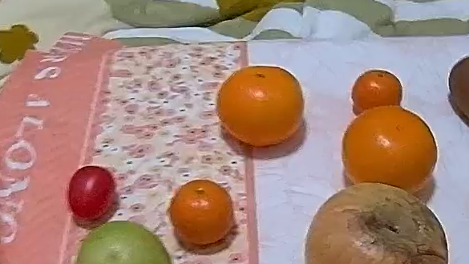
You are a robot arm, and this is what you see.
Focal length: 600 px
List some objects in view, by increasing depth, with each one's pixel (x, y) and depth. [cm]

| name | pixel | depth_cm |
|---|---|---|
| orange fruit | [200, 212] | 32.9 |
| orange fruit | [391, 145] | 34.4 |
| red cherry tomato | [91, 190] | 34.5 |
| orange fruit | [256, 105] | 37.7 |
| orange fruit | [372, 88] | 40.8 |

